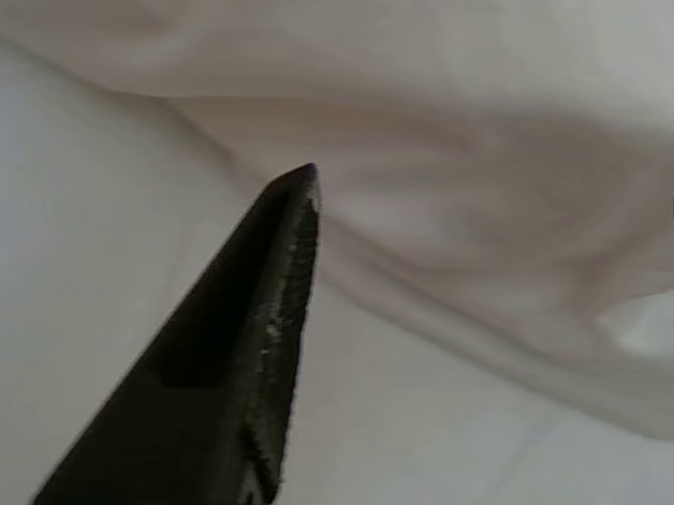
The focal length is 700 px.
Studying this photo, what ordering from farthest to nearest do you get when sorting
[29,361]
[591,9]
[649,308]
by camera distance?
1. [29,361]
2. [649,308]
3. [591,9]

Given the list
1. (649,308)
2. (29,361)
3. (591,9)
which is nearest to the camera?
(591,9)

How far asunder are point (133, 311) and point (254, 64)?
0.295 ft

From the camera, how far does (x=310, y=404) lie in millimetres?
208

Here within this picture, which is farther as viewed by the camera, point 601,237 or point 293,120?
point 293,120

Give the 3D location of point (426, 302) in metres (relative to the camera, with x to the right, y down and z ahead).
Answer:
(0.026, 0.014, 0.201)

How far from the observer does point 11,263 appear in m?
0.233

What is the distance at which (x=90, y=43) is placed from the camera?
0.208 m

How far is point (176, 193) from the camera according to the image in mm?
237

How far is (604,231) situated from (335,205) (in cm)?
7.2

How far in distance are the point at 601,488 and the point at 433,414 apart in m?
0.058

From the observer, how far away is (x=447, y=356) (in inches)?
8.20

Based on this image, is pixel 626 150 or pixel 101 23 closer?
pixel 626 150

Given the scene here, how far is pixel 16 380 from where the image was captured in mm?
220

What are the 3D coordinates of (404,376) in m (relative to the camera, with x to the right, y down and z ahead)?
(0.020, 0.036, 0.208)

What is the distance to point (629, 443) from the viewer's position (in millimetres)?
208

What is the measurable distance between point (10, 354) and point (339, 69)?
0.134 metres

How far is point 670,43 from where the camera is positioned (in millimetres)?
142

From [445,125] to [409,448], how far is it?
3.79 inches

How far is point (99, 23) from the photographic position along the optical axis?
0.200 metres

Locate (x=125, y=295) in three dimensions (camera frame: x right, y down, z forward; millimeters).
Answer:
(-63, 13, 226)

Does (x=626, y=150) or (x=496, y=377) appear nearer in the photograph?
(x=626, y=150)

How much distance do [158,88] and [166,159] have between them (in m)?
0.040
